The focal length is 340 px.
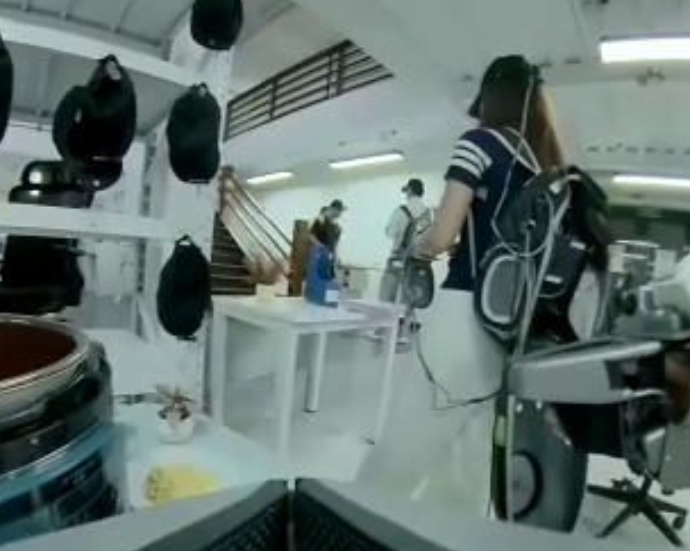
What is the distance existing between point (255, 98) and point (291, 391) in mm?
5449

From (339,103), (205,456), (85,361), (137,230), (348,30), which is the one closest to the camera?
(85,361)

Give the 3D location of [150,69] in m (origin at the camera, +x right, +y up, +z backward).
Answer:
(-0.477, 0.549, -0.737)

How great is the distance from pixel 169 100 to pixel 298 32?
13.089 ft

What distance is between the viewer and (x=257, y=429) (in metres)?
1.759

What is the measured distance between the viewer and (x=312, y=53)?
4433 millimetres

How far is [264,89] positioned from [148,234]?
5.390 metres

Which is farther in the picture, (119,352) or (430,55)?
(430,55)

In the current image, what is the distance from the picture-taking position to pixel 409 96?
12.315ft

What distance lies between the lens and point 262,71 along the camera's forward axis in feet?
16.154

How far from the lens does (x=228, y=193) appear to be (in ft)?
19.026

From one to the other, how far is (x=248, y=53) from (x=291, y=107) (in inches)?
39.84

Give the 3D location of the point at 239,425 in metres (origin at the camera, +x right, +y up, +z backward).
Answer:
(-0.586, -0.849, -1.757)

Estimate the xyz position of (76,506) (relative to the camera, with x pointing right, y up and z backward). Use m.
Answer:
(-0.144, -0.125, -0.126)

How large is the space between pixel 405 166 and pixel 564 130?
209.3 centimetres

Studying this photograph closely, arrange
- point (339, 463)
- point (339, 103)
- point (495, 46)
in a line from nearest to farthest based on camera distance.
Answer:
point (339, 463) → point (495, 46) → point (339, 103)

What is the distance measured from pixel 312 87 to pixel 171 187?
161.99 inches

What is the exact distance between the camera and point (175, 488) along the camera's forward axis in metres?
0.339

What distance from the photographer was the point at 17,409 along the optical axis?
0.115m

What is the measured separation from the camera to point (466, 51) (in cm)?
270.8

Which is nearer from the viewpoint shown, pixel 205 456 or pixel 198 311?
pixel 205 456

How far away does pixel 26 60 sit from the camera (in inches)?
22.02

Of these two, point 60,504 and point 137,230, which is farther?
point 137,230
